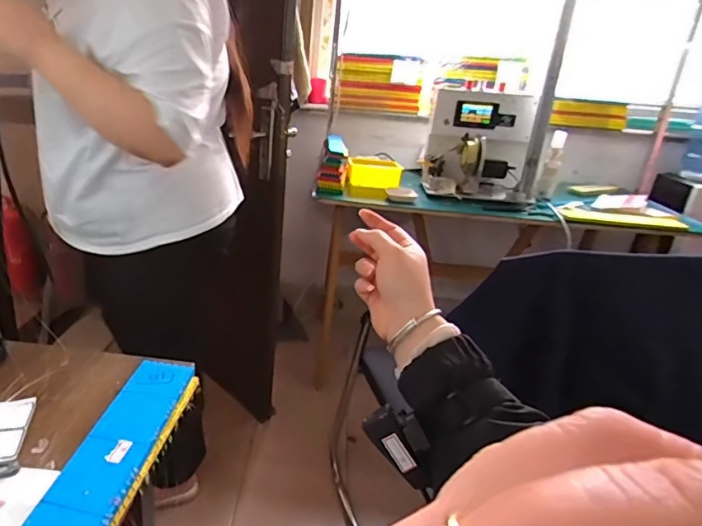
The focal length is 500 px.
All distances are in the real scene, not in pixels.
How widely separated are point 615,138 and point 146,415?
6.187 ft

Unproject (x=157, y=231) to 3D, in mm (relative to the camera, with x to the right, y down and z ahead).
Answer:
(-394, -65, 967)

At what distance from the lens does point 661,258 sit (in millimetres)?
743

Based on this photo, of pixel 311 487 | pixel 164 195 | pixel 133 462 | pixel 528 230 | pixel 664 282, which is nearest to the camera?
pixel 133 462

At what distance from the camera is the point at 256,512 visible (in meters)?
1.385

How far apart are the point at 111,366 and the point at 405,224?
1.331 metres

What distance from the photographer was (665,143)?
6.587 feet

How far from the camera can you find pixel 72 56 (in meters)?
0.674

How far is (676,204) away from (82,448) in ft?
6.342

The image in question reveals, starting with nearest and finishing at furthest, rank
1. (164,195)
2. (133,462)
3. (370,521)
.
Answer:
(133,462) → (164,195) → (370,521)

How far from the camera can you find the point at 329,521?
1.515m

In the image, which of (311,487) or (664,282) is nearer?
(664,282)

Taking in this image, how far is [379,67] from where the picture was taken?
1.913 meters

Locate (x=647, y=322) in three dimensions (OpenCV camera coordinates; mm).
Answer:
(396, 81, 734)

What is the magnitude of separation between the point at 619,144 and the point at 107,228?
5.834 feet

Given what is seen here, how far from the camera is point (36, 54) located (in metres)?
0.632

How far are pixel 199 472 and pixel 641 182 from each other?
1836 millimetres

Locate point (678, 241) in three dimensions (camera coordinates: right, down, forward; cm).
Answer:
(97.4, -6.5, 164.4)

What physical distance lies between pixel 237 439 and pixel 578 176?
5.173 feet

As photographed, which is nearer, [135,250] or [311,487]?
[135,250]

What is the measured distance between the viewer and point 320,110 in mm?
1912

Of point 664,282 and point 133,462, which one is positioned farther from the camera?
point 664,282

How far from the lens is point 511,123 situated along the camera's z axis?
5.473ft
